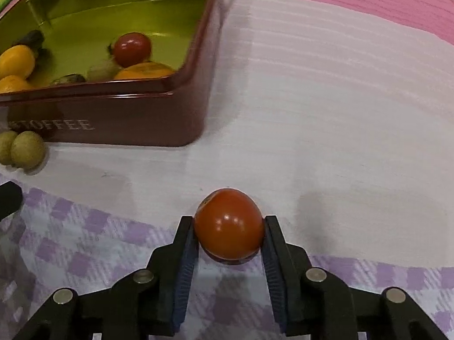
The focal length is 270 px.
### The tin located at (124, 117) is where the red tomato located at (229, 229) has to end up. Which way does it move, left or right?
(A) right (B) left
B

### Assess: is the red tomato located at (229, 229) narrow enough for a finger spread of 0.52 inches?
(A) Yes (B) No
B

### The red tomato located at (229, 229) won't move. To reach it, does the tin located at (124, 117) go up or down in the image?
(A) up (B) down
B

